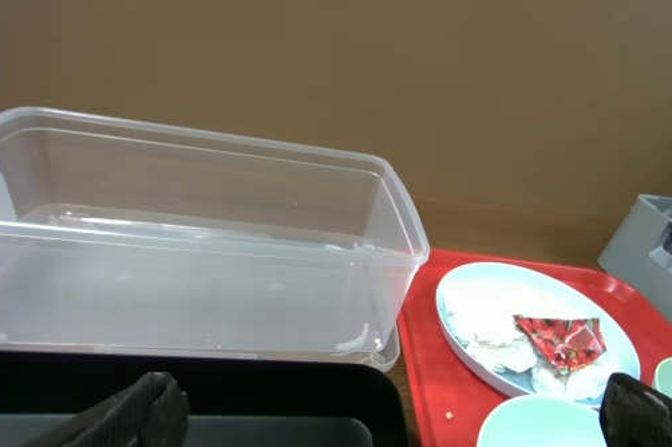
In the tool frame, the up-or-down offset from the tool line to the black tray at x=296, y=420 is 149 mm down.
